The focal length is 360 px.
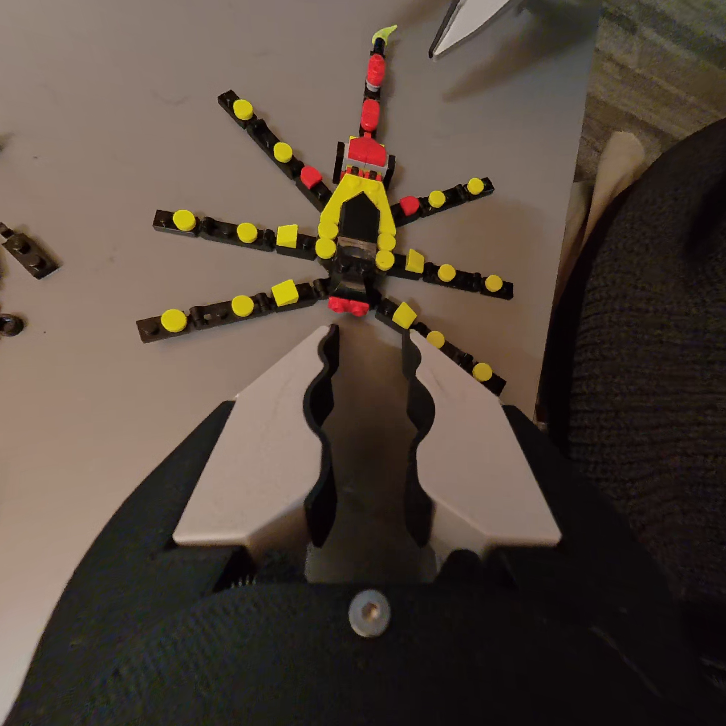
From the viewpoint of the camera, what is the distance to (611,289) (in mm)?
163

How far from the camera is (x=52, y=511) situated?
0.122m

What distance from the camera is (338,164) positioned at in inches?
6.68

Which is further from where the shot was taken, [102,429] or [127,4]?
[127,4]

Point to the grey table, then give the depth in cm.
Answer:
(88, 57), 16.4 cm

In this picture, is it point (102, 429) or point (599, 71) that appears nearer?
point (102, 429)

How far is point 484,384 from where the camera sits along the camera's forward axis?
0.159 metres

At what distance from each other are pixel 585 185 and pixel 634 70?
1811 mm

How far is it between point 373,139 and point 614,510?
18.0 cm

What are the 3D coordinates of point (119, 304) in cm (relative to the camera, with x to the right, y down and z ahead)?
(-9.3, -2.2, 14.2)

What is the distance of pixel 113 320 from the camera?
14.0cm

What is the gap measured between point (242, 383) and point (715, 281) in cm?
19.5

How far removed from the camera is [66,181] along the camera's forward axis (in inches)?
5.88

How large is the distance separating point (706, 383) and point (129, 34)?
11.26 inches

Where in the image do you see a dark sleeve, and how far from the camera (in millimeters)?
(689, 357), 135 millimeters

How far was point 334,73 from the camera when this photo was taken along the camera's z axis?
189 millimetres

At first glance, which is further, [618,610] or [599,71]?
[599,71]

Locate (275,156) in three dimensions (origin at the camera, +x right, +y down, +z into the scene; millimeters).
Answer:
(-38, -91, 162)

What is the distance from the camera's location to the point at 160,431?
0.134 meters
